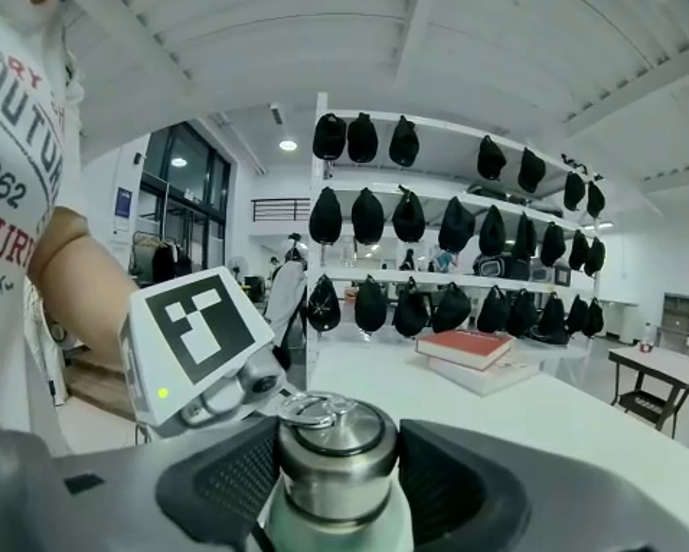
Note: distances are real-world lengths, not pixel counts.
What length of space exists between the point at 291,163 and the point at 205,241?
149.65 inches

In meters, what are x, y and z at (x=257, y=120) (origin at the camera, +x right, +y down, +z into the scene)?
(-2.062, -3.845, 4.652)

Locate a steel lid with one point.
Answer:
(335, 453)

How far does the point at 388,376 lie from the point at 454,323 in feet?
2.171

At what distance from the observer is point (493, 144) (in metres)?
0.965

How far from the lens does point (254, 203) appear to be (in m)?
6.782

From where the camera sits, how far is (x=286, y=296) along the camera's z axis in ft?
4.714

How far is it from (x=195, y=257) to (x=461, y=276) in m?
5.515

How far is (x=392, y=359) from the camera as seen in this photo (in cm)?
53.9

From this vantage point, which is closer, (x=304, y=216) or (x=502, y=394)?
(x=502, y=394)

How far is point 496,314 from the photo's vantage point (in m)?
0.934

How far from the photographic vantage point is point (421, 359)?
0.542 metres

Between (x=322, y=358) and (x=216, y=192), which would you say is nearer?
(x=322, y=358)

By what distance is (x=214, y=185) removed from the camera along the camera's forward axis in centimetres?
538.7

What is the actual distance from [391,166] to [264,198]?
6.228 m

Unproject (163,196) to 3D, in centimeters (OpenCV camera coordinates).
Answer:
(-351.1, -168.7, 351.8)

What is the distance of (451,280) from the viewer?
1.018m

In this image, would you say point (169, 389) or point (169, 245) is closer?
point (169, 389)
